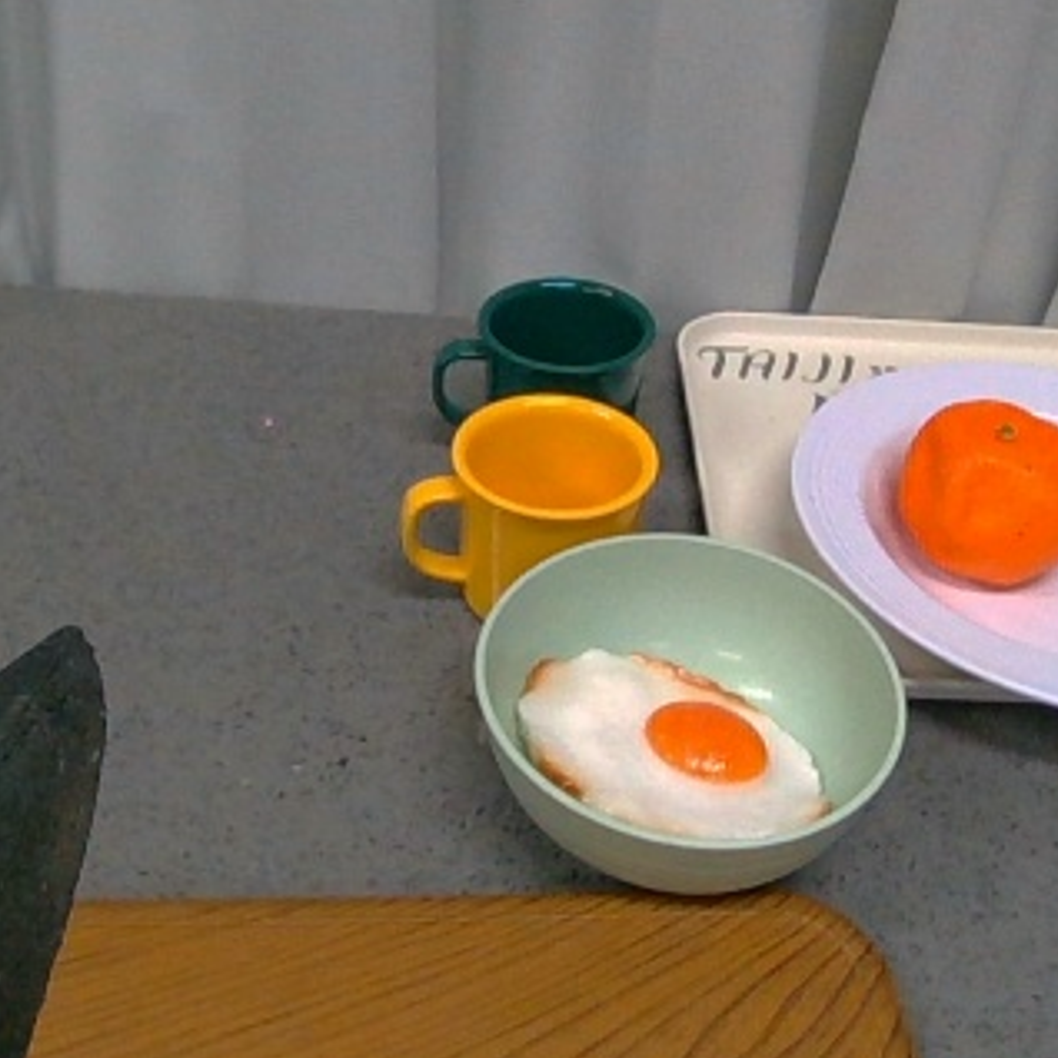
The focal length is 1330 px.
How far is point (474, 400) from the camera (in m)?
0.608
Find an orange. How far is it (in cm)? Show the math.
Location: (996, 497)
Edge pixels: (968, 576), (1024, 409)
Span in the image = √((1024 − 968)² + (576 − 409)²) = 176 px
Physical span ≈ 7.2 cm
Distance = focal length × physical span / span in the image = 1330 × 7.2 / 176 = 54.4 cm
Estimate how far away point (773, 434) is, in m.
0.629
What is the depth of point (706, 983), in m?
0.371
